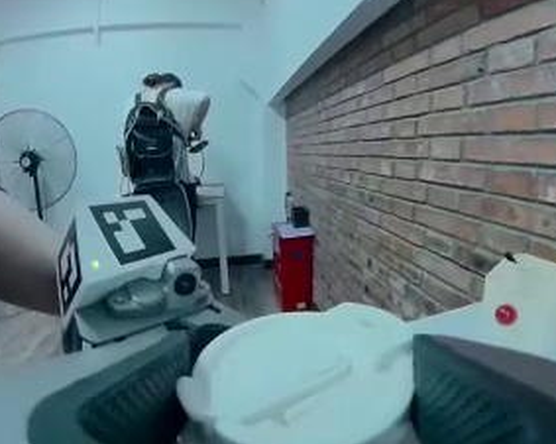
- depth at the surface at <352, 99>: 1.05 meters
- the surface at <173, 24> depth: 1.99 meters
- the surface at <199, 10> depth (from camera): 2.00 meters
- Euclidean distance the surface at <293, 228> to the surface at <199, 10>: 1.89 meters
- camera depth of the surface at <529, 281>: 0.33 meters
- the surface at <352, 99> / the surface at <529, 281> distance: 0.92 meters
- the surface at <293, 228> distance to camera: 1.80 meters
